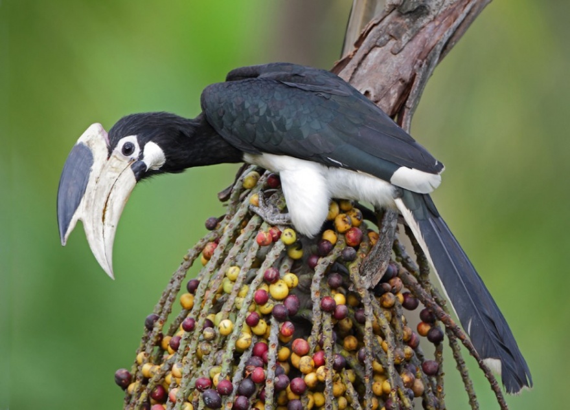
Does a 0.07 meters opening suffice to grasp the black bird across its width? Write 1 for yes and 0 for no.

0

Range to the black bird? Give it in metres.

1.34 meters

